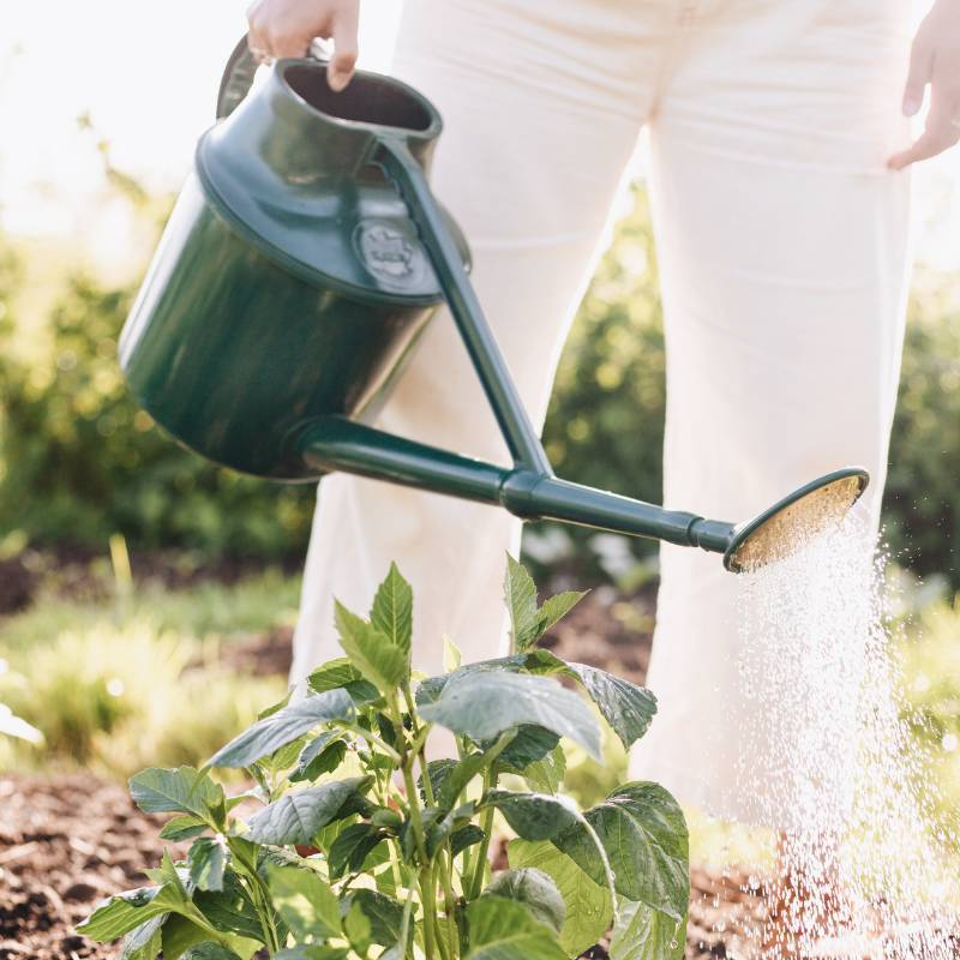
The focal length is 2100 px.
The watering can neck opening @ (360, 103) from the serrated leaf @ (511, 708), distance in metres? Digits only.

0.69

Say which is physically larger, the sprinkler head or the watering can spout.

watering can spout

Between the green watering can @ (348, 311) and the sprinkler head @ (795, 520), what's the distance in metres? Digits only.

0.42

Let me know the length of the watering can neck opening. Give it in metres. Digits only.

0.14

